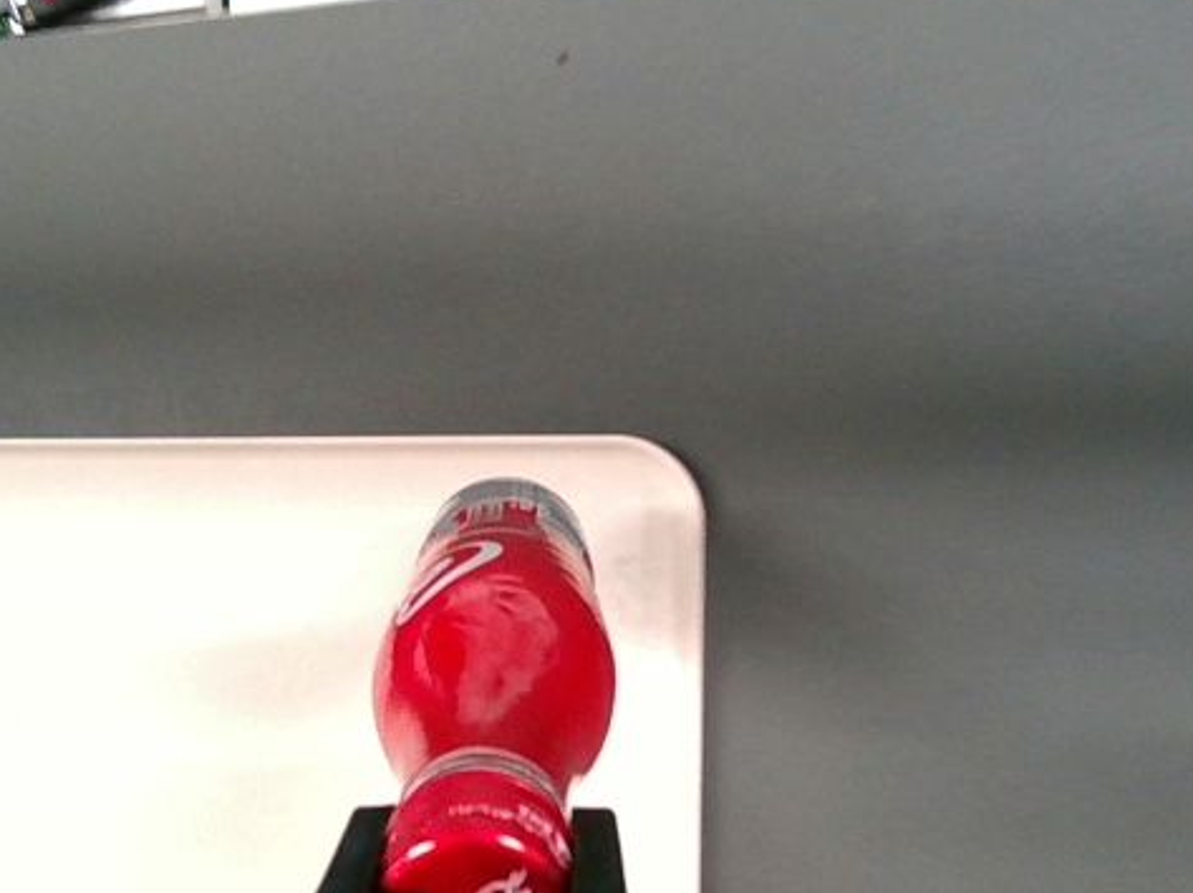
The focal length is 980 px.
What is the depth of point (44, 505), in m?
0.426
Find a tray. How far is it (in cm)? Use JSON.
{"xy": [114, 682], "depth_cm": 42.5}
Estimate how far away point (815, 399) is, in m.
0.381
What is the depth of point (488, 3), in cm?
39.1
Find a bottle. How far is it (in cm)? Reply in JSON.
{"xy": [488, 682], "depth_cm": 16.8}
